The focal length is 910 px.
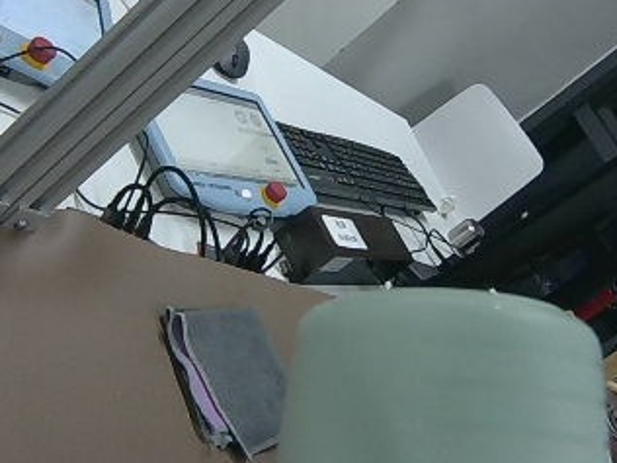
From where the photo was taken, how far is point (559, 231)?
3.916 ft

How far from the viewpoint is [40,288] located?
0.68 meters

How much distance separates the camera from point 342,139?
5.156 ft

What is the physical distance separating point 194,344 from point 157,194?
314mm

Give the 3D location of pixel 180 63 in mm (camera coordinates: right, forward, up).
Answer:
(-85, 604, 112)

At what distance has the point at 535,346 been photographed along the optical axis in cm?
13.9

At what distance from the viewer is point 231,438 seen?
2.405 feet

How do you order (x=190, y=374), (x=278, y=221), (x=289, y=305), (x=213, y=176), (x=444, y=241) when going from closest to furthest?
(x=190, y=374)
(x=289, y=305)
(x=213, y=176)
(x=278, y=221)
(x=444, y=241)

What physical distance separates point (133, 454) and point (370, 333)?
0.55 metres

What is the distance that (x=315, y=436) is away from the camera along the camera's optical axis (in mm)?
141

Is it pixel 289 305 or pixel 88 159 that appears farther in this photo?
pixel 289 305

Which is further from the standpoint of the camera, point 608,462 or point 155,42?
point 155,42

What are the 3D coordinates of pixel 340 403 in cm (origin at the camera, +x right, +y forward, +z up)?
(0.5, 13.9, -2.6)

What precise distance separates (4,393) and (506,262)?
2.506 feet

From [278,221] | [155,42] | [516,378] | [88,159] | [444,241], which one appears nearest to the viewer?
[516,378]

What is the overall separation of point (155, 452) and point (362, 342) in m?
0.56

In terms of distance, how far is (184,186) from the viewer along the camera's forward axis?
3.464 ft

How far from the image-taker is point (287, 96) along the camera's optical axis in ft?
4.98

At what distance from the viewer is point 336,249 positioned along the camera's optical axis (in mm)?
1179

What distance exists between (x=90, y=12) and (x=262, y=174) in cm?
30.2

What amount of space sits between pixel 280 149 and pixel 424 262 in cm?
34.8

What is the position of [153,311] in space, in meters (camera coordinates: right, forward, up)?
(-0.125, 0.759, -0.064)

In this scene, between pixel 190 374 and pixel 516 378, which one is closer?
pixel 516 378
